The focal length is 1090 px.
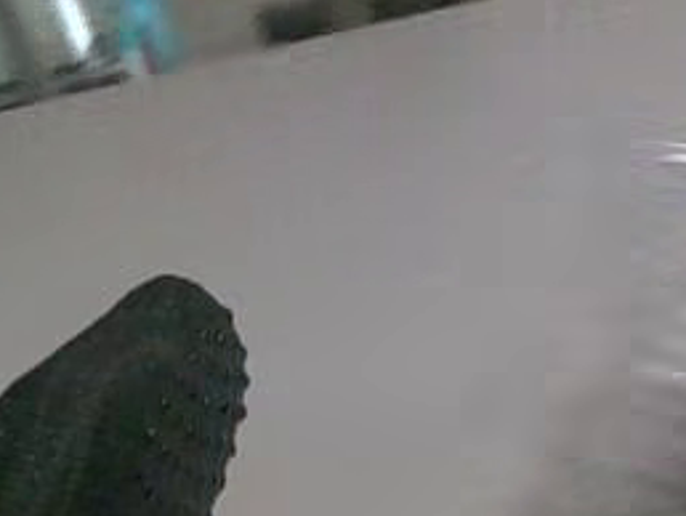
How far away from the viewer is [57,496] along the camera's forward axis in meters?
0.071

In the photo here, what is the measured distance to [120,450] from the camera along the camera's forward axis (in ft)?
0.259

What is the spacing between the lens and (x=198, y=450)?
9.6cm

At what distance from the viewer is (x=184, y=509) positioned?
92mm
